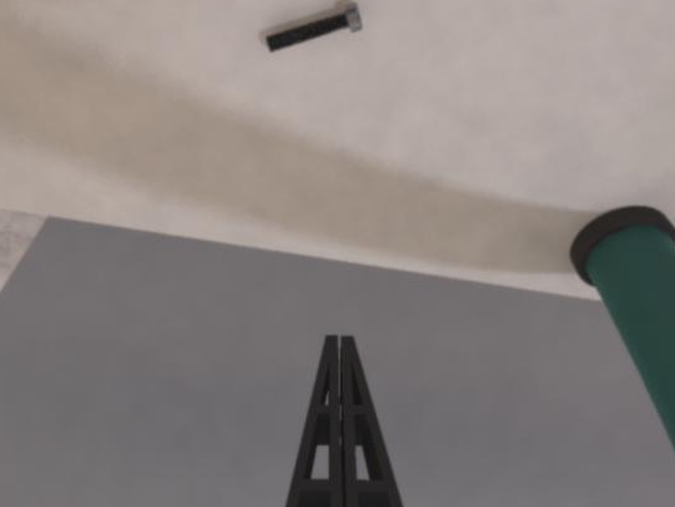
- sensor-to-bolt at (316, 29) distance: 0.363 meters
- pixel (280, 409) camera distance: 0.720 meters
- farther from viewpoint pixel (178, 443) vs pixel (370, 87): Pixel (178, 443)
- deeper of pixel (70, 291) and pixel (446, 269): Pixel (70, 291)
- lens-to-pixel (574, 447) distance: 0.785 meters
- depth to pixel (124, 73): 0.393 meters
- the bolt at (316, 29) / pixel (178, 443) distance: 0.519 meters
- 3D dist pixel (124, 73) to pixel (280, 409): 0.485 meters
